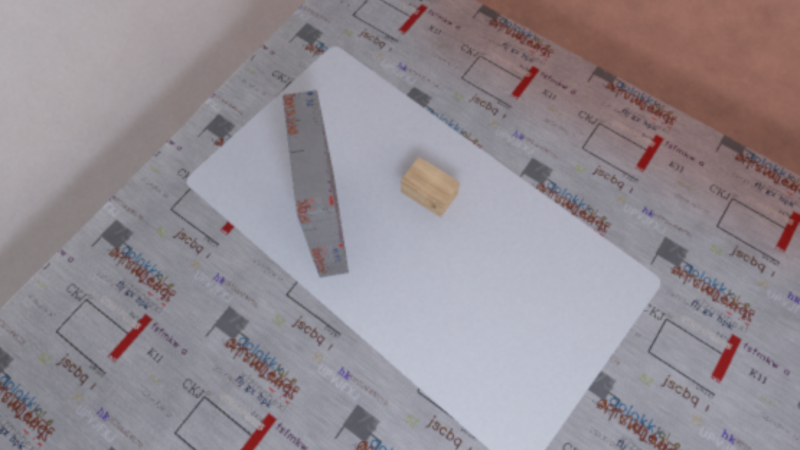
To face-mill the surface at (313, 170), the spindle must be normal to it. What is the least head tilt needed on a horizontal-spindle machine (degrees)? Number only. 90
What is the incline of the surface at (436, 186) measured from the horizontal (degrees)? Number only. 0
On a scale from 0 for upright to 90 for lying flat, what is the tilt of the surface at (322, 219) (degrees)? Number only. 0
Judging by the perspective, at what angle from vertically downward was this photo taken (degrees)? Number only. 22
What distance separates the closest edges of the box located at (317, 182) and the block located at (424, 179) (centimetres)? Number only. 8.2
